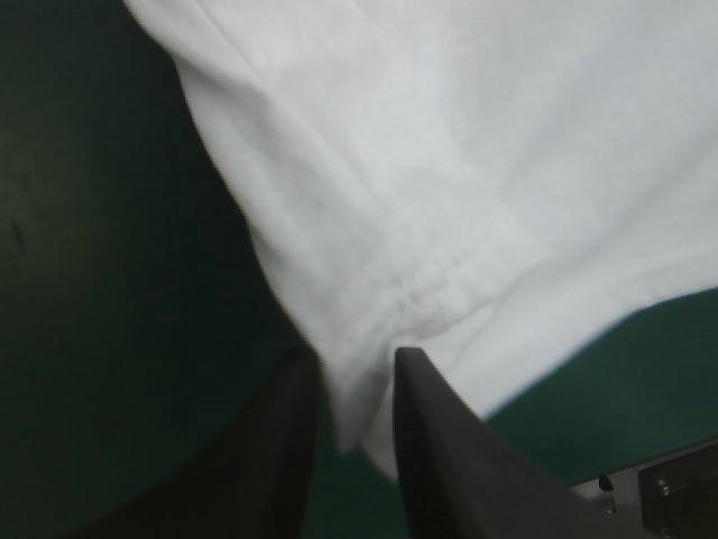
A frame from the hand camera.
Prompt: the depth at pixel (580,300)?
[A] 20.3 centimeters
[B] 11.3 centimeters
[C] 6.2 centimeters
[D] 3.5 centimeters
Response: [A]

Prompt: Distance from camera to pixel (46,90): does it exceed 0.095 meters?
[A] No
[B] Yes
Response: [B]

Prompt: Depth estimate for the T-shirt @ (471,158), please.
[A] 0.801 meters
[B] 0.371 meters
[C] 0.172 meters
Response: [C]

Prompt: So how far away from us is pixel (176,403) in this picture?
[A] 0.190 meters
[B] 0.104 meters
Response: [A]

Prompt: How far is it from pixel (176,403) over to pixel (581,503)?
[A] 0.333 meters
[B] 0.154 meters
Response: [B]

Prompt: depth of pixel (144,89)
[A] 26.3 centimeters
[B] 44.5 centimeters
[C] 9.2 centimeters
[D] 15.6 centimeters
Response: [D]

